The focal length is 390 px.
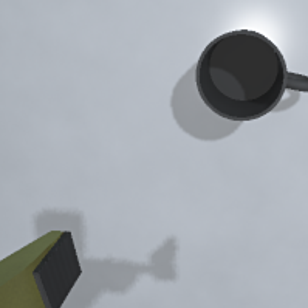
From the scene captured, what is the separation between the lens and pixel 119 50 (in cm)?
39.8

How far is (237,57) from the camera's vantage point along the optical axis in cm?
36.6

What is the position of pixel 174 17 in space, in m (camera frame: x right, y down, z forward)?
(0.016, -0.136, 0.373)

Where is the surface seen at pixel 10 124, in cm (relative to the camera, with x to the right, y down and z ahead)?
(-18.1, -3.4, 46.1)

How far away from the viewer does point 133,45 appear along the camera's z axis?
0.393 metres

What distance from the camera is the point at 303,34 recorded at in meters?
0.346

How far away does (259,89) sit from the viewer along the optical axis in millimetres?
371

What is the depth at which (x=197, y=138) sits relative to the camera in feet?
1.338

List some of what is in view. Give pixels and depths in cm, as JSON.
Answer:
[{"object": "mug", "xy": [247, 76], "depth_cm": 37.0}]

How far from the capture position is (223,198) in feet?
1.388

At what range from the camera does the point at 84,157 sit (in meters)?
0.448
